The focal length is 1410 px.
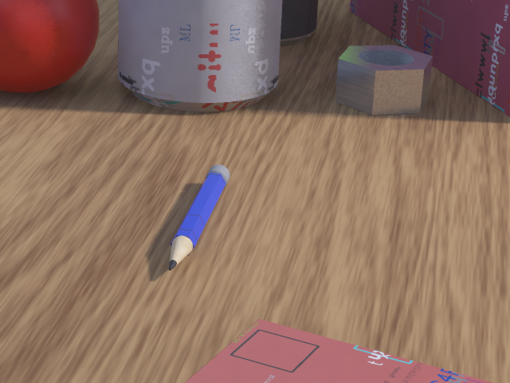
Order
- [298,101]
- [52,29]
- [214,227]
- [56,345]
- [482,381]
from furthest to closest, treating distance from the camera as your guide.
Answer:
[298,101]
[52,29]
[214,227]
[56,345]
[482,381]

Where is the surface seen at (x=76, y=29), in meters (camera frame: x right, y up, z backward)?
(-0.076, 0.069, -0.599)

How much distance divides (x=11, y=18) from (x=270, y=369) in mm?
289

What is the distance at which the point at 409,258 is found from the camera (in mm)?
476

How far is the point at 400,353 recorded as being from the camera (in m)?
0.41

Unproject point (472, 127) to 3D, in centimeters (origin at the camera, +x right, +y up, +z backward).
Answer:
(9.4, 2.8, -60.7)

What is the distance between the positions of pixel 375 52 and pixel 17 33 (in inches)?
6.41

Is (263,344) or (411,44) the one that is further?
(411,44)

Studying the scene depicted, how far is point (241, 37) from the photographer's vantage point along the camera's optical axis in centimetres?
59.6

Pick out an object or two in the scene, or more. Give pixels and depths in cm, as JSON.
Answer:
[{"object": "pencil", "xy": [198, 214], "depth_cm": 48.3}]

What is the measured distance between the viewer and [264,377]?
33.7 cm

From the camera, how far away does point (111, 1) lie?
0.78 metres

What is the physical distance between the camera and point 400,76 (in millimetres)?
612

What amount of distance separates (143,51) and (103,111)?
0.03 m

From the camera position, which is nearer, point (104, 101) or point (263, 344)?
point (263, 344)

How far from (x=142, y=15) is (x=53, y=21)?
0.122 ft

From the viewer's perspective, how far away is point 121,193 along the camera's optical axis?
518mm

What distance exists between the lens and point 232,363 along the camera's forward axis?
0.34m
